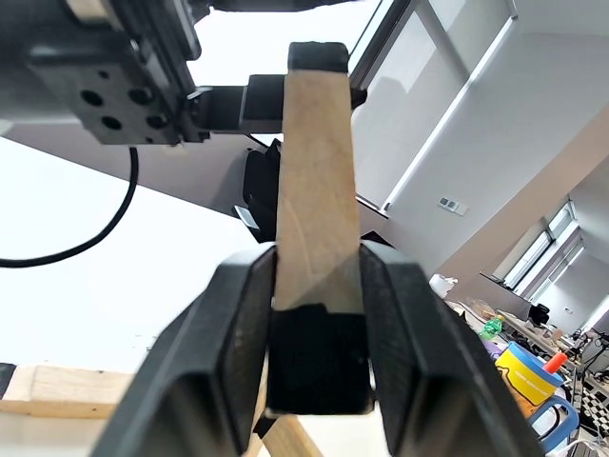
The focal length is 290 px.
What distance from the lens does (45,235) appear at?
398mm

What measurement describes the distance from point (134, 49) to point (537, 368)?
584 millimetres

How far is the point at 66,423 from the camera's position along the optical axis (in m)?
0.23

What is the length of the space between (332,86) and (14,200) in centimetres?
54.2

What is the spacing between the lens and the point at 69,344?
11.34 inches

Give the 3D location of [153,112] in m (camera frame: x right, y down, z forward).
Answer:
(-0.060, -0.049, 0.111)

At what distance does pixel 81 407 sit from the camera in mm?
247

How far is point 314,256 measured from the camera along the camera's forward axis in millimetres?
95

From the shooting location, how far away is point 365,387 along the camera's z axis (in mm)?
84

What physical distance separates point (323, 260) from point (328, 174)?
0.03 metres

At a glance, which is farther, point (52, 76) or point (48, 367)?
point (48, 367)

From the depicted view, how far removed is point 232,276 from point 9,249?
0.44m

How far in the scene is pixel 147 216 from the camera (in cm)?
61.5

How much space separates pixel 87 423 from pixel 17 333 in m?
0.11

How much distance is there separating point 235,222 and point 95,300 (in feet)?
1.82

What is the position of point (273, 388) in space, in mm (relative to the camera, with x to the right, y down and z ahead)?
(-11, 42, 83)

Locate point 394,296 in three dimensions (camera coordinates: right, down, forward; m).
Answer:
(0.019, 0.012, 0.065)

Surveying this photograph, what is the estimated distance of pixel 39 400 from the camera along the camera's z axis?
232 mm

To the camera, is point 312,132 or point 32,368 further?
point 32,368

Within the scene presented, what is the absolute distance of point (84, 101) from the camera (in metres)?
0.10

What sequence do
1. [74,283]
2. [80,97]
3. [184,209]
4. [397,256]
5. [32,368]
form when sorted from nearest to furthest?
[397,256] < [80,97] < [32,368] < [74,283] < [184,209]

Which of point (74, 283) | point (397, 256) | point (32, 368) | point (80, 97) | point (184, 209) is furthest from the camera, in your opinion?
point (184, 209)
